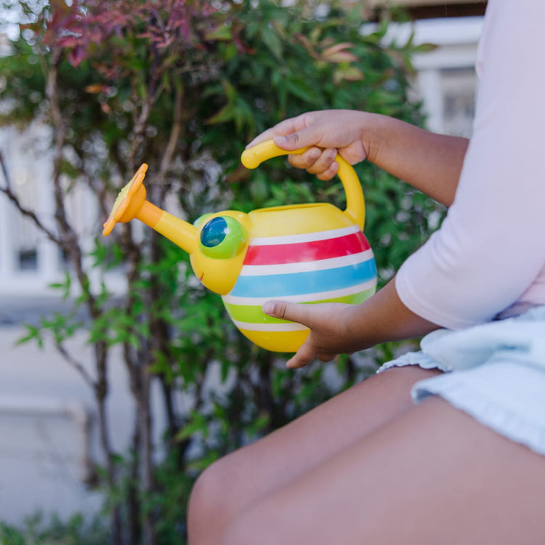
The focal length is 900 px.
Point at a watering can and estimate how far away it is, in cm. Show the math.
Location: (269, 251)
Edge pixels: (110, 219), (376, 273)
Apparent size = √((376 − 110)² + (273 − 219)²) = 271 px
Real size ≈ 25.5 cm
Depth = focal length × real size ÷ apparent size = 900 × 25.5 ÷ 271 = 84.7 cm
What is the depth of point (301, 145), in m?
0.870
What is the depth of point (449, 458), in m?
0.638
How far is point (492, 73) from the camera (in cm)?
67.0
